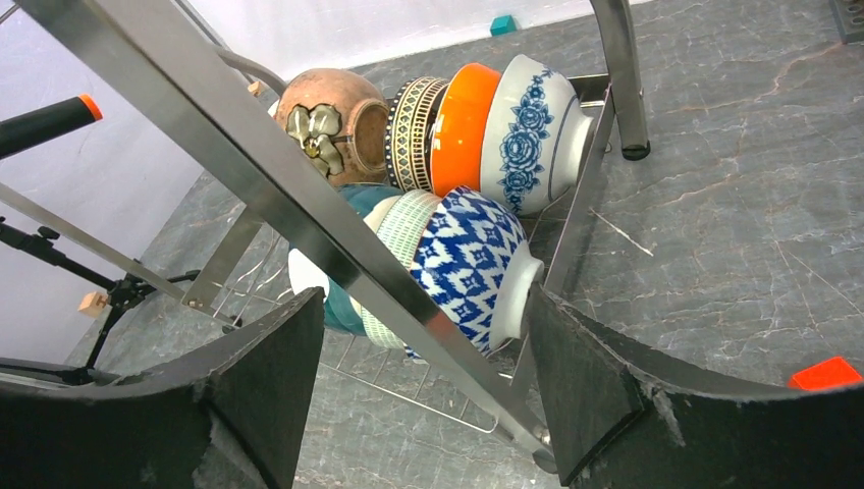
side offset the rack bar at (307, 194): 2.3 cm left
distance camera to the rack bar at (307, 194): 8.9 cm
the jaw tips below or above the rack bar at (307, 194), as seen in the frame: below
